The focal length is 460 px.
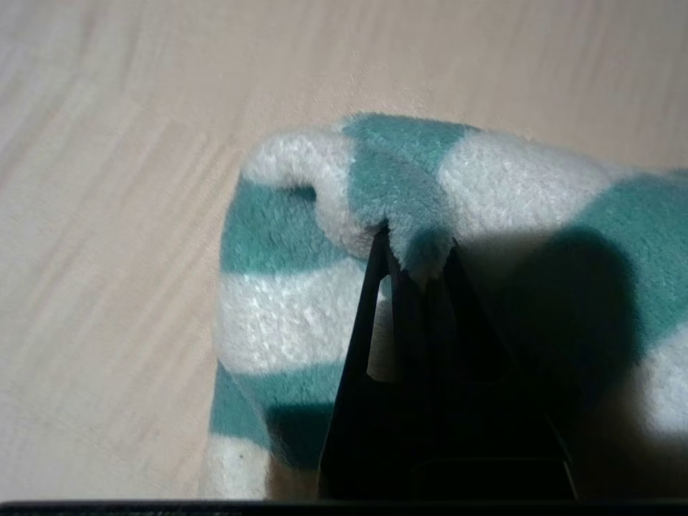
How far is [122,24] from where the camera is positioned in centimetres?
21.2

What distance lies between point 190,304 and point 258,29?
0.394ft

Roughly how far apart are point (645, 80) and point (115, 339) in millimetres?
240

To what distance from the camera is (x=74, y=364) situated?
0.20m

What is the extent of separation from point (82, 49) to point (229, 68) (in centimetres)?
6.9

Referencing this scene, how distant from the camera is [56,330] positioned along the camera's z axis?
0.672ft

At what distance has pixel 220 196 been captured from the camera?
0.648 ft

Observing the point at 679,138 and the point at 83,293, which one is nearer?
the point at 679,138

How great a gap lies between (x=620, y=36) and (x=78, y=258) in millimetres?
243

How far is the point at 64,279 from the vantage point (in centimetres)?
20.6

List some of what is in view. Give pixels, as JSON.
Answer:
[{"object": "cloth", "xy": [529, 215]}]

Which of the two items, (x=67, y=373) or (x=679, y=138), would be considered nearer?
(x=679, y=138)

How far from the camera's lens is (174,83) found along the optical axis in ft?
0.67

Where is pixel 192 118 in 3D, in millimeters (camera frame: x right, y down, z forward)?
(-64, -60, 202)

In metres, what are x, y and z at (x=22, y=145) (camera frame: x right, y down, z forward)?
(-0.142, -0.050, 0.214)

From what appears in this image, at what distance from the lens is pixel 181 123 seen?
203mm

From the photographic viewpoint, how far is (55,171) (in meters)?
0.21
